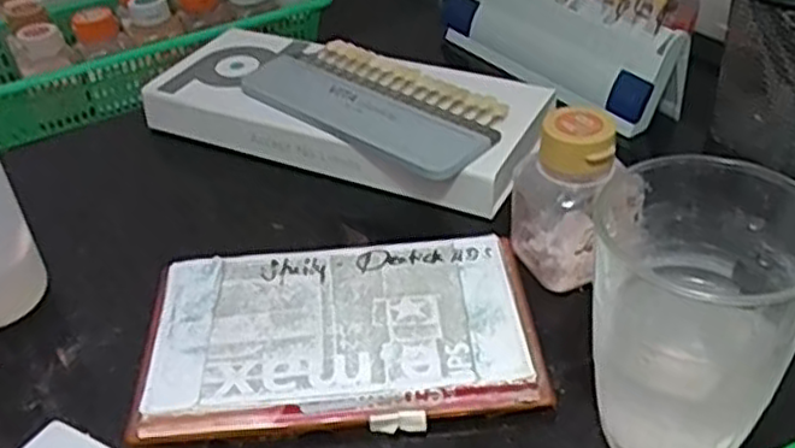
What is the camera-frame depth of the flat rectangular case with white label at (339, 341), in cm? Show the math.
Edges: (134, 388), (544, 354)
Real size parallel to the image plane: about 16.4 cm
Apparent size = sqrt((544 - 134)^2 + (388 - 354)^2) = 411 px
Focal length: about 820 px
Distance from the camera = focal length * real size / apparent size = 820 * 16.4 / 411 = 32.7 cm
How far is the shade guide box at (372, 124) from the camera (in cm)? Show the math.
Edges: (164, 71), (520, 158)
Real size parallel to the image plane: about 20.1 cm
Apparent size = sqrt((520 - 164)^2 + (158 - 71)^2) = 366 px
Distance from the camera = focal length * real size / apparent size = 820 * 20.1 / 366 = 45.0 cm
